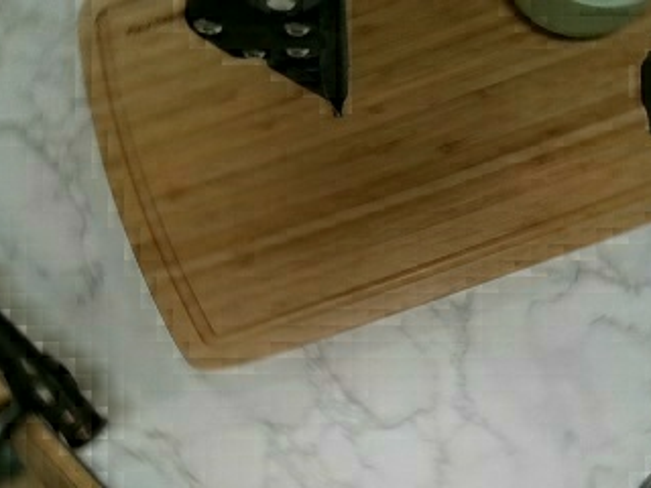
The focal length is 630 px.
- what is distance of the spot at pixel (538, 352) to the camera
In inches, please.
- Around 17 inches
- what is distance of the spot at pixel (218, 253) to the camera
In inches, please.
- Around 17 inches
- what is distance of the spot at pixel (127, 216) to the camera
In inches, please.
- Around 17 inches
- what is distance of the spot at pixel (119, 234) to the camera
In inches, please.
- Around 18 inches
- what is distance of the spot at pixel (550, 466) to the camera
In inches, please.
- Around 16 inches
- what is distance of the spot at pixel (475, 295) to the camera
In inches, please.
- Around 17 inches
